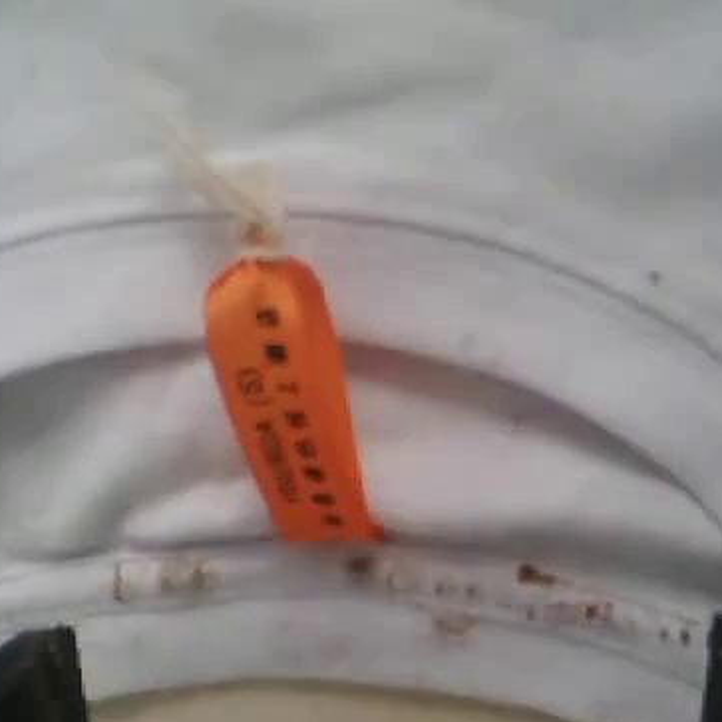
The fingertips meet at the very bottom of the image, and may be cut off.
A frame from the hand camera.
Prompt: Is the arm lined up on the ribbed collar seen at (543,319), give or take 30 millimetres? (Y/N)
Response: N

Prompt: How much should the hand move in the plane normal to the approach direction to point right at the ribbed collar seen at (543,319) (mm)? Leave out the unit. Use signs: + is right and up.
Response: 22, 37

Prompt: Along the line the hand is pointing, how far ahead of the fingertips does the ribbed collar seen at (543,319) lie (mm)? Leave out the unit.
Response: 40

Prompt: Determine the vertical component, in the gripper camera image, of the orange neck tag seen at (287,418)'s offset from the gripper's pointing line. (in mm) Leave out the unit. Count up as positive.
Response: 26

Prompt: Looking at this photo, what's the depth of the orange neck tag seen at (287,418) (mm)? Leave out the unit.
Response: 137

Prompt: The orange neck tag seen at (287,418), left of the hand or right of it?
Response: left

